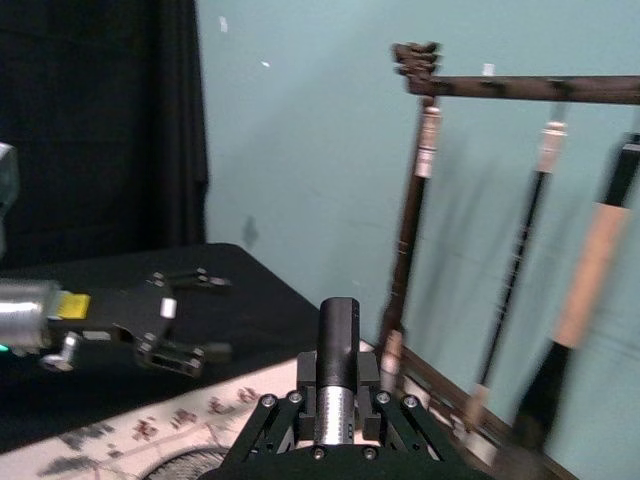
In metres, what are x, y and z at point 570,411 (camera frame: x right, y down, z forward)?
(0.225, 0.154, 0.351)

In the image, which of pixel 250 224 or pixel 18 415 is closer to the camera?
pixel 18 415

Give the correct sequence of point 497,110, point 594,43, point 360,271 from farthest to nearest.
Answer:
point 360,271 > point 497,110 > point 594,43

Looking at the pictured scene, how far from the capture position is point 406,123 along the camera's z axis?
1.478 feet

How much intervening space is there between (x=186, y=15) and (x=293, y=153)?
18.26 inches

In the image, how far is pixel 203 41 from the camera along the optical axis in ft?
2.826

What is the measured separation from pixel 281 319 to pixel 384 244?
7.36 inches

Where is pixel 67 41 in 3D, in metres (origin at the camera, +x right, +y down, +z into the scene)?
(-0.500, -0.393, 0.766)

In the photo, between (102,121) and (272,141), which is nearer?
(272,141)

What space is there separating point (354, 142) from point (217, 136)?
1.477ft

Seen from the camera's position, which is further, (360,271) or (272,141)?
(272,141)

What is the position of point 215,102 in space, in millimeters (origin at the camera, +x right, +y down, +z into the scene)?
(-230, -301, 850)

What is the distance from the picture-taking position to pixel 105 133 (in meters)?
0.870

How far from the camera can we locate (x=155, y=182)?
973 mm

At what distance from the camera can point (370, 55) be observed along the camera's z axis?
1.557ft

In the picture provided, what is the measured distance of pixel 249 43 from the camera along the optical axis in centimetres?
70.4

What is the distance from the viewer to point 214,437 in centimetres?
38.3

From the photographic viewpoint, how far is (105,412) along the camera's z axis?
15.53 inches

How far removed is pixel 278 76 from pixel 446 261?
1.360 ft

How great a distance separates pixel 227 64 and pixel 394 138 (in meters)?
0.480

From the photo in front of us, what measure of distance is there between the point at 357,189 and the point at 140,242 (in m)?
0.721

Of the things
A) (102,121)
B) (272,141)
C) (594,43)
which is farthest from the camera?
(102,121)

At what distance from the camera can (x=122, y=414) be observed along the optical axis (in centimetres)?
39.4
